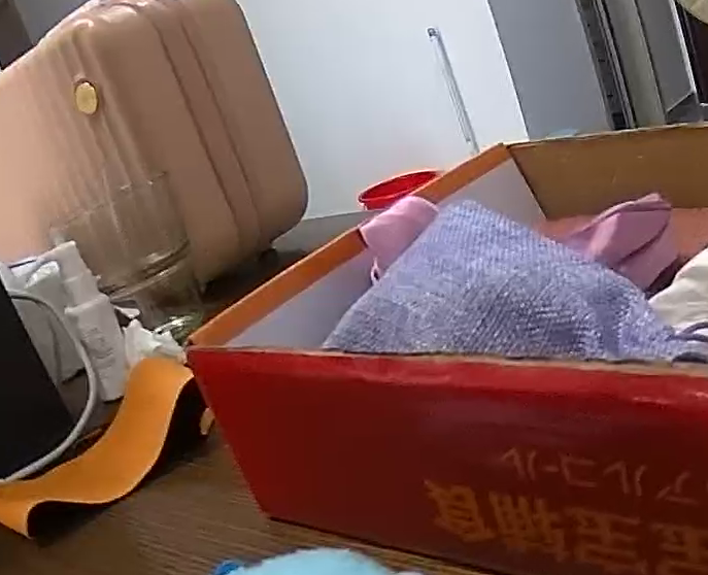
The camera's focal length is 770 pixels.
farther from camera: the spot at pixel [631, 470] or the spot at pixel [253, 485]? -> The spot at pixel [253, 485].
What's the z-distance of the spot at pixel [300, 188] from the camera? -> 63.2 centimeters.
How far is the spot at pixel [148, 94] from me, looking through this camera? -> 52.4 centimeters.
